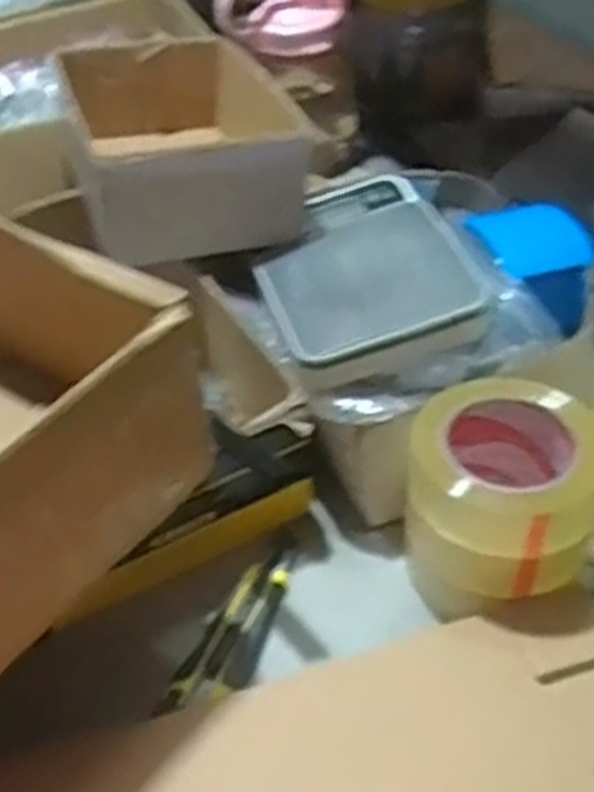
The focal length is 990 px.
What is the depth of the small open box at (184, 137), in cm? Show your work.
Edge pixels: (64, 142), (313, 142)
Real size ≈ 21.5 cm
Size in the image = 313 − 64 = 249 px
Distance from the camera = focal length × real size / size in the image = 990 × 21.5 / 249 = 85.5 cm
